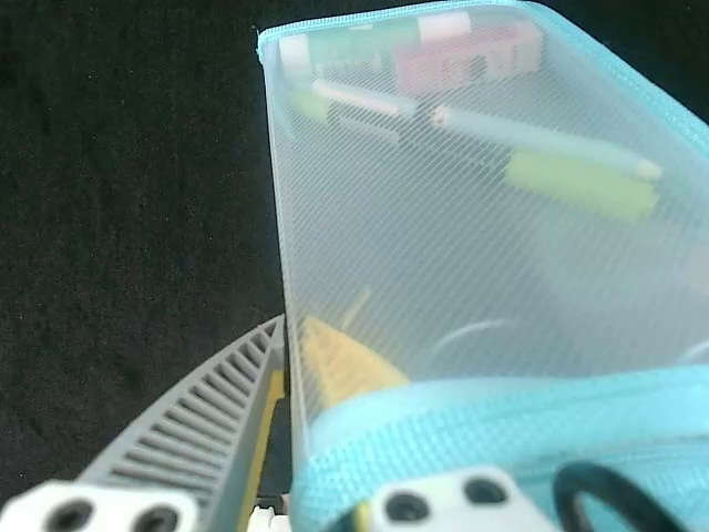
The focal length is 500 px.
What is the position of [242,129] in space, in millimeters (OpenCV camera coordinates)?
(-45, -58, 225)

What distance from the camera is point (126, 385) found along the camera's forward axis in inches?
10.23

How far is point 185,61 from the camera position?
21.6 cm

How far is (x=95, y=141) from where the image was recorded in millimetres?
225

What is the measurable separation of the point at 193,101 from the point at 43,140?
0.229 ft

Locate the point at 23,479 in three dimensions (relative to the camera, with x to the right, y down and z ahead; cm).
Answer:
(-17.6, 12.1, 27.7)

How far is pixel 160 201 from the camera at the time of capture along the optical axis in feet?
0.764

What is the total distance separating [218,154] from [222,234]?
0.037m

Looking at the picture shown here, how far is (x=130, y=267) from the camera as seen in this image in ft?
0.793

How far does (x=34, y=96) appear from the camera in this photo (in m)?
0.221

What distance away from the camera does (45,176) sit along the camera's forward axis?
230mm

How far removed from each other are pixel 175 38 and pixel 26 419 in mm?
209

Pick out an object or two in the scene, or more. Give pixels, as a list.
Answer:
- pouch (465, 243)

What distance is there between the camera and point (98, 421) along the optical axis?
266mm

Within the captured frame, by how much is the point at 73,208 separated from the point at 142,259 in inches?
1.49
